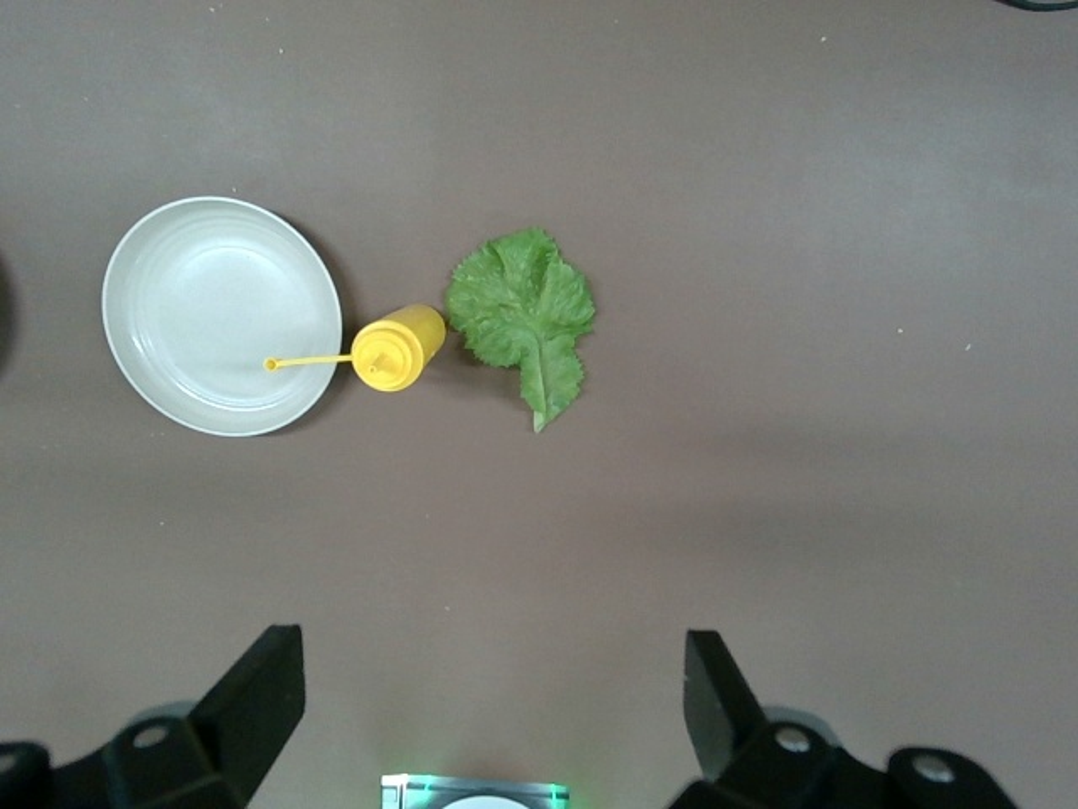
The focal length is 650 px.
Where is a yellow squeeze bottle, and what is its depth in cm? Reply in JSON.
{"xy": [394, 351], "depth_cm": 41.8}
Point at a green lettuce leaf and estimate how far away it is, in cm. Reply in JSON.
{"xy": [526, 316], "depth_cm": 55.3}
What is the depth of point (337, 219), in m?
0.545
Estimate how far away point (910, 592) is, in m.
0.636
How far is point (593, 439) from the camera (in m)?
0.594
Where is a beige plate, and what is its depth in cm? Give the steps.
Location: (213, 312)
Edge pixels: (101, 316), (342, 316)
Apparent size = 342 - 101 = 241 px
Physical size: about 19.8 cm
Depth = focal length * physical size / apparent size = 650 * 19.8 / 241 = 53.4 cm
